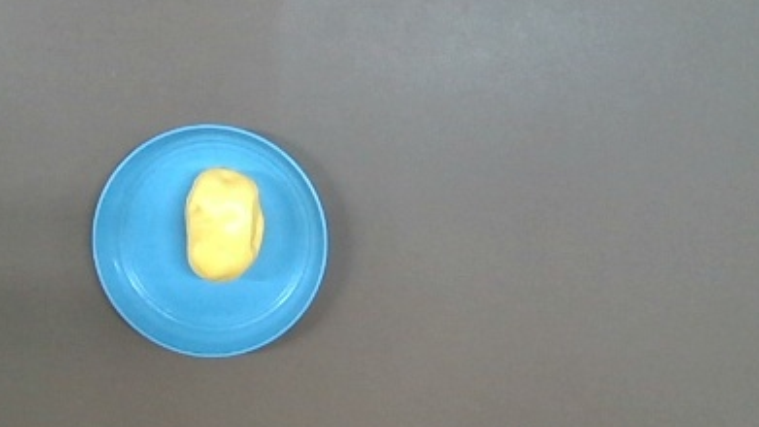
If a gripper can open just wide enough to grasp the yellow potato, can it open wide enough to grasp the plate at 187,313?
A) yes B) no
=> B) no
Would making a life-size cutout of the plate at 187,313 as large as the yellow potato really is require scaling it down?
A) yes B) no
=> A) yes
